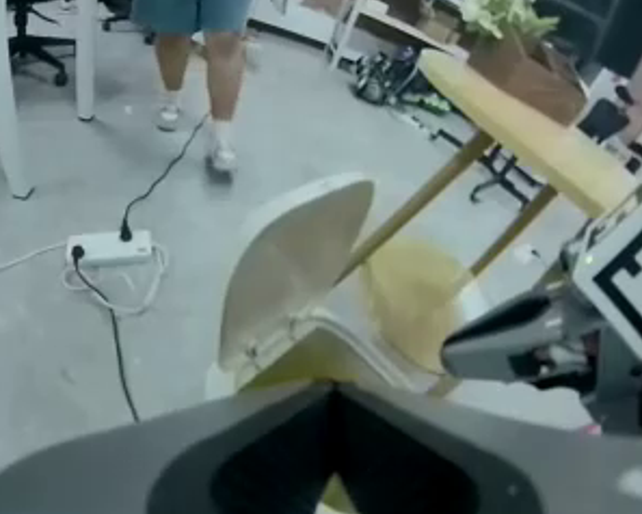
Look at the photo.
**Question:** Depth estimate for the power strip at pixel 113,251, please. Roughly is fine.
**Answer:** 78 cm

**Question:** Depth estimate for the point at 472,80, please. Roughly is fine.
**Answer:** 42 cm

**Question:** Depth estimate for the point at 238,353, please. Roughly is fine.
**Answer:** 36 cm

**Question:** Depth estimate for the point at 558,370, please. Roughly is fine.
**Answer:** 19 cm

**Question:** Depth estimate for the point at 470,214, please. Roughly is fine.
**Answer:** 169 cm

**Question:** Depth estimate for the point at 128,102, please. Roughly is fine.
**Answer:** 127 cm

